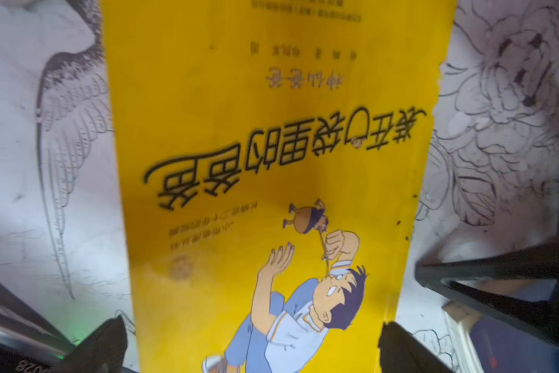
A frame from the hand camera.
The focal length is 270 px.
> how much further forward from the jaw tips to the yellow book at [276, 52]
~5.8 cm
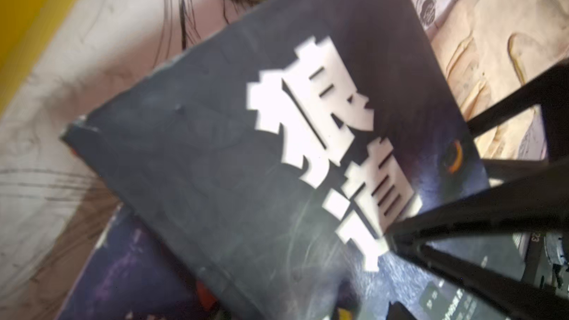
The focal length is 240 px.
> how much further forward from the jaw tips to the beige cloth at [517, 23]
~20.5 cm
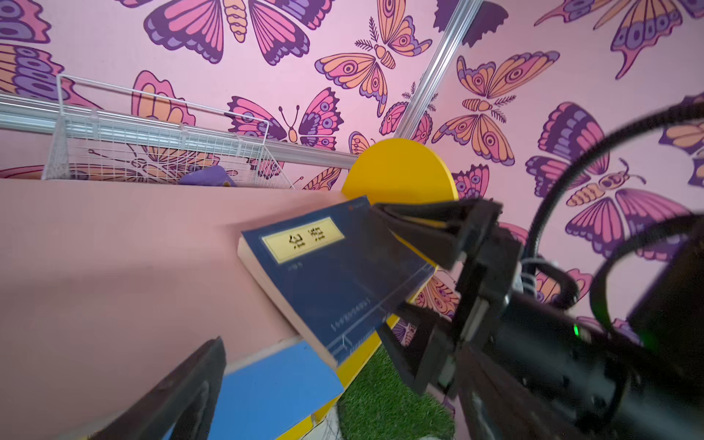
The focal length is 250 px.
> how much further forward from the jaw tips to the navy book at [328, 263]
~13.0 cm
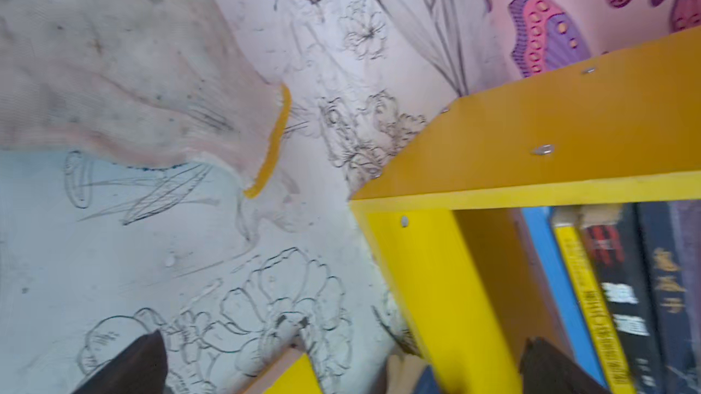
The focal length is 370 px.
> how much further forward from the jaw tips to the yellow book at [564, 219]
~8.6 cm
